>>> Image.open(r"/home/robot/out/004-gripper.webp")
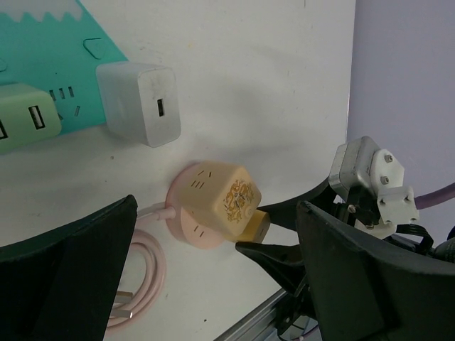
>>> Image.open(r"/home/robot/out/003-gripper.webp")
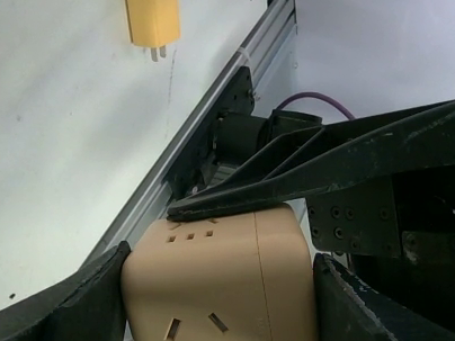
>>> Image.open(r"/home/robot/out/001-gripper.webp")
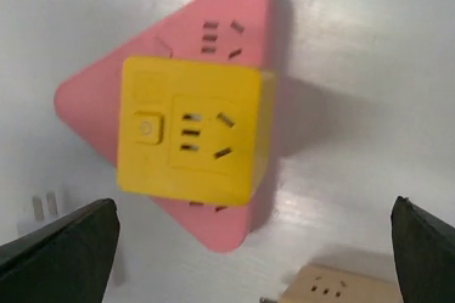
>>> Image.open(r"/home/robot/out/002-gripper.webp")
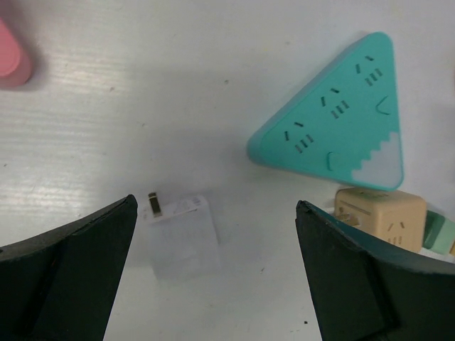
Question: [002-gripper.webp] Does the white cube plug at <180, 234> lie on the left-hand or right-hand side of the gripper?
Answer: The side of the gripper that the white cube plug at <180, 234> is on is the left.

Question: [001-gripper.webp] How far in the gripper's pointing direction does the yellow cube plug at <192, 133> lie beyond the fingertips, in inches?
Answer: For the fingertips to be even with the yellow cube plug at <192, 133>, the arm must advance 2.1 in.

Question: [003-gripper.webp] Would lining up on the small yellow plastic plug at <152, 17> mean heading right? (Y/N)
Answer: N.

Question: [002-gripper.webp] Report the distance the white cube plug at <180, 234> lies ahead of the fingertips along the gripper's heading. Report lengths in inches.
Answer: The forward distance from the fingertips along the gripper's pointing direction to the white cube plug at <180, 234> is 0.6 in.

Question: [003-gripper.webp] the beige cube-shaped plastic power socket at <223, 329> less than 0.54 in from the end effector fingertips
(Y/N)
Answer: N.

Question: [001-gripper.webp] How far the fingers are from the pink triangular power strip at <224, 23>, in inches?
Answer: Distance from the fingertips to the pink triangular power strip at <224, 23>: 5.3 in.

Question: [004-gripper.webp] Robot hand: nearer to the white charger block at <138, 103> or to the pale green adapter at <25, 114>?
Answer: Considering the white charger block at <138, 103> and the pale green adapter at <25, 114>, the one nearest the gripper tips turns out to be the white charger block.

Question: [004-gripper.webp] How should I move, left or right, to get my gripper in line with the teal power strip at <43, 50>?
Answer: The teal power strip at <43, 50> is positioned to the gripper's left.

